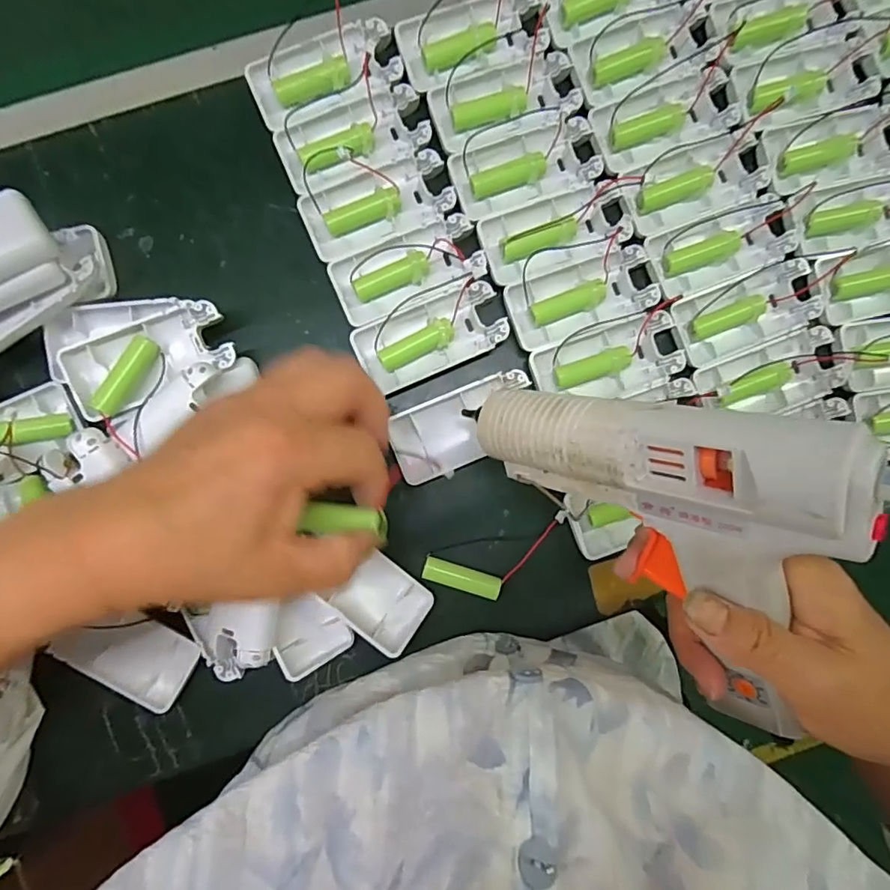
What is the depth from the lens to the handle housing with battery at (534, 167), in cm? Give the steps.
Opposite edges: (451, 182), (590, 133)
True size across the view ≈ 9.5 cm
Size in pixels = √((590 - 451)² + (182 - 133)²) = 147 px
Focal length ≈ 530 px
Depth = focal length × true size / size in pixels = 530 × 9.5 / 147 = 34.3 cm
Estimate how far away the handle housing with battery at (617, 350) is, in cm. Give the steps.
Opposite edges: (534, 384), (677, 344)
True size across the view ≈ 9.5 cm
Size in pixels = √((677 - 534)² + (384 - 344)²) = 148 px
Depth = focal length × true size / size in pixels = 530 × 9.5 / 148 = 34.0 cm
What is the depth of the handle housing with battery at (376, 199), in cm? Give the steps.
Opposite edges: (303, 222), (443, 165)
True size across the view ≈ 9.7 cm
Size in pixels = √((443 - 303)² + (222 - 165)²) = 151 px
Depth = focal length × true size / size in pixels = 530 × 9.7 / 151 = 34.0 cm
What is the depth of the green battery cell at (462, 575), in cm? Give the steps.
Opposite edges: (423, 567), (500, 590)
True size across the view ≈ 5.1 cm
Size in pixels = √((500 - 423)² + (590 - 567)²) = 80 px
Depth = focal length × true size / size in pixels = 530 × 5.1 / 80 = 33.8 cm
